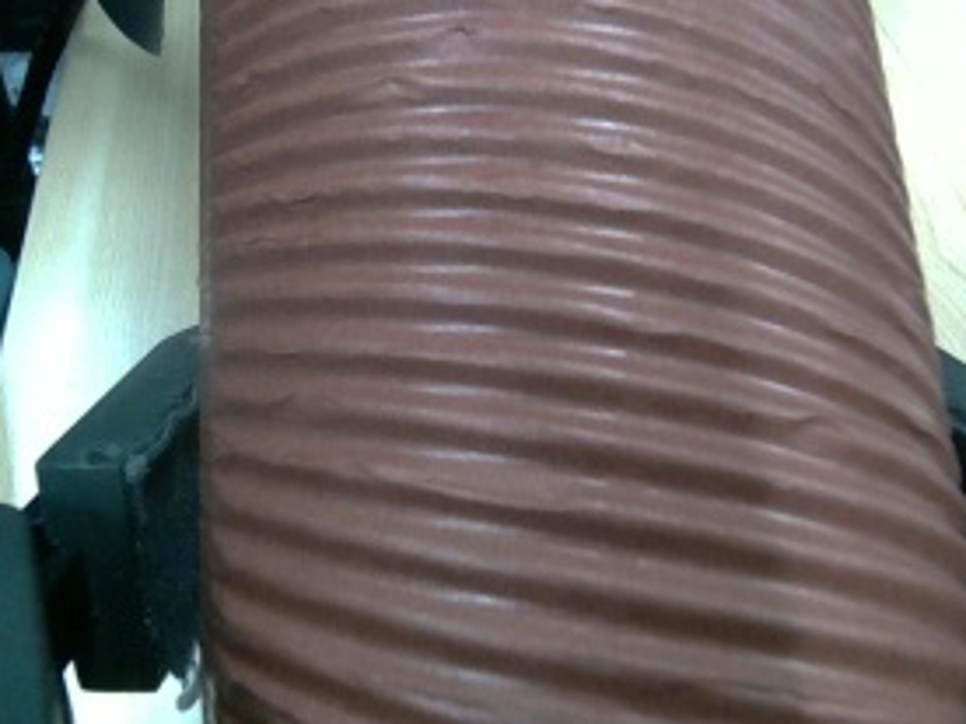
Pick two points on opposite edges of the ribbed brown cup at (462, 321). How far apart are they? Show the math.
True span ~ 6.2 cm
Opposite edges: (211, 321), (925, 321)
Span in the image = 925 - 211 = 714 px
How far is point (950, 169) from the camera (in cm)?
26.3
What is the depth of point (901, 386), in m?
0.061
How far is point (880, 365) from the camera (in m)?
0.060
